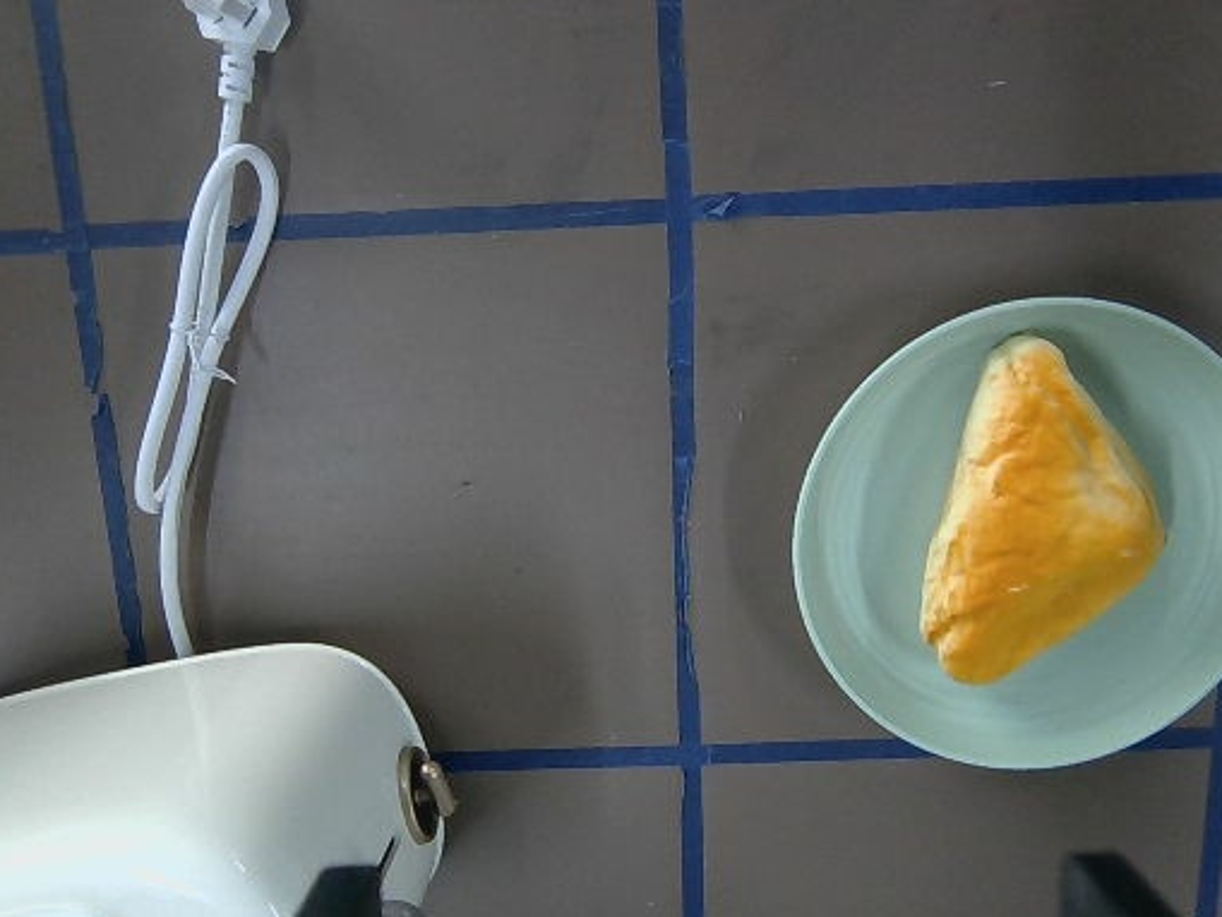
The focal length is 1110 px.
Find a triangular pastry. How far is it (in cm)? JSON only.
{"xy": [1050, 534], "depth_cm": 42.0}
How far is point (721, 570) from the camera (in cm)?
47.8
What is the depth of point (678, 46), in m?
0.429
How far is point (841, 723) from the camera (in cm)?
49.3
